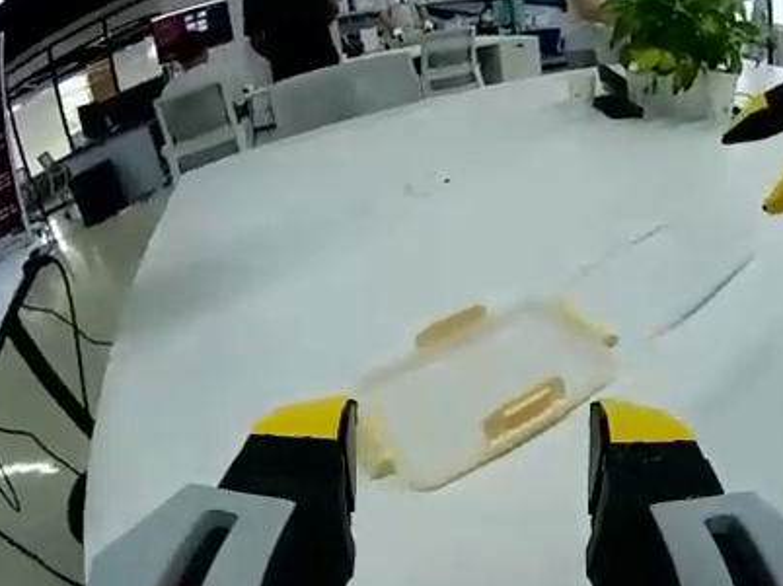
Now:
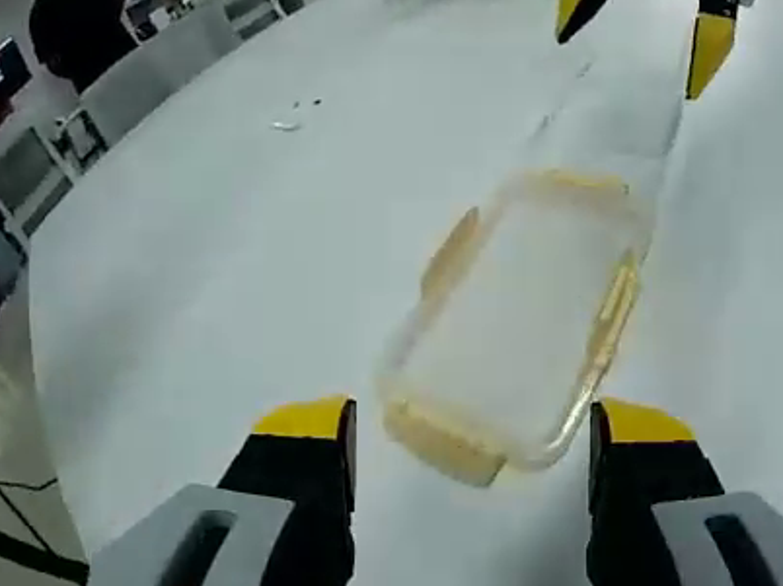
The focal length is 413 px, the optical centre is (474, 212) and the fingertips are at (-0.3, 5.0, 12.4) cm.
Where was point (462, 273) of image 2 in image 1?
[455, 347]
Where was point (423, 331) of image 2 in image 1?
[403, 372]
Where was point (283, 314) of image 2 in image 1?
[332, 320]
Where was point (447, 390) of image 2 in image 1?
[390, 414]
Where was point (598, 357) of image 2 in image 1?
[496, 441]
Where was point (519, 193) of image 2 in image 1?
[540, 310]
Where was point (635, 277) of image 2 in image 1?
[564, 400]
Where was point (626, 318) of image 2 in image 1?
[543, 428]
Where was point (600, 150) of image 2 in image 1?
[617, 303]
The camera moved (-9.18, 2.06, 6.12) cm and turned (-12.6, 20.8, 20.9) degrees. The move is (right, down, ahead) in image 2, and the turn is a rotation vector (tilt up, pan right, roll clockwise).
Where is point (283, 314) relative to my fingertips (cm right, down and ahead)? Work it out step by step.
Match in image 1: (332, 320)
Lens distortion: too large to triangulate
Estimated depth ≈ 25.6 cm
Right of the camera ≈ -13.1 cm
Down from the camera ≈ 7.0 cm
From the fingertips = (right, down, depth) - fingertips = (-13.1, 7.0, 25.6) - (-0.3, 5.0, 12.4) = (-12.8, 2.0, 13.2) cm
Between the fingers? no
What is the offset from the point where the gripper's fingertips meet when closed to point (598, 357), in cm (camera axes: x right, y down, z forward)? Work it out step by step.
Match in image 1: (496, 441)
Lens distortion: large, but it has little effect on this depth
Without the rotation = (496, 441) rotated by (12.6, -20.8, -20.9) degrees = (410, 342)
Parallax in x = 410 - 598 = -188 px
Pixels from centre = 410 - 474 = -64 px
Depth = (focal length · move right - pixels from centre · move ahead) / parallax = (413 · (-9.18) - (-64) · 6.12) / (-188) = (-3791.34 - (-391.68)) / (-188) = -3399.66 / (-188) = 18.1 cm
Right of the camera ≈ 5.9 cm
Down from the camera ≈ 6.8 cm
From the fingertips = (right, down, depth) - fingertips = (5.9, 6.8, 18.1) - (-0.3, 5.0, 12.4) = (6.2, 1.8, 5.7) cm
Between the fingers? no
